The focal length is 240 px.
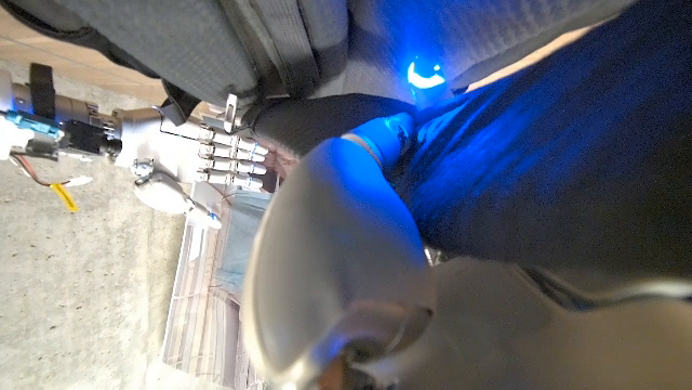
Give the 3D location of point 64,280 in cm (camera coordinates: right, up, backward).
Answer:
(-75.7, -18.0, -64.3)

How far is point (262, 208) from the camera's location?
0.792 metres

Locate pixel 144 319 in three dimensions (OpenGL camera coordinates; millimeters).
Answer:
(-719, -365, -850)

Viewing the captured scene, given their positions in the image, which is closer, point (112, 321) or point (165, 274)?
point (112, 321)

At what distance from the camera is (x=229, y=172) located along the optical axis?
1.284ft

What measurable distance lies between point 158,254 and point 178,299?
167 millimetres

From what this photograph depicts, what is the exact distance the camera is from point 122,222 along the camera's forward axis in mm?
745

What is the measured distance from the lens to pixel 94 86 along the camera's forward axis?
60.3cm

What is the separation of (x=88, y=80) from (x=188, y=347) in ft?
2.754

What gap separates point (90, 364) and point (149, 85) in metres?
0.791

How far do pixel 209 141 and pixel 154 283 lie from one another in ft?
2.576

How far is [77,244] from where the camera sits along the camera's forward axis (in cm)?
65.4

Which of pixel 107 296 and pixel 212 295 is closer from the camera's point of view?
pixel 107 296

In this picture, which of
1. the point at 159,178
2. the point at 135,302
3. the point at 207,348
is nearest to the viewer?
the point at 159,178

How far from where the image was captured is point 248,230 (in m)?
0.818

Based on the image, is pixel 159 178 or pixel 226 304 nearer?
pixel 159 178

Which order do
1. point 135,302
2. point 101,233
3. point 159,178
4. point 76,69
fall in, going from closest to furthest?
1. point 159,178
2. point 76,69
3. point 101,233
4. point 135,302

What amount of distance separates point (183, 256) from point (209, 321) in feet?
0.886

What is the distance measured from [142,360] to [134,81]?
34.63 inches

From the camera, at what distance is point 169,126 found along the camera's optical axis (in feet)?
1.007

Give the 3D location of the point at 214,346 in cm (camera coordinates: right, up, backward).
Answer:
(-51.1, -49.3, -92.5)

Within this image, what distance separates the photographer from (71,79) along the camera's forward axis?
1.853 ft

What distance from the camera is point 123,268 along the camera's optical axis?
0.766 meters
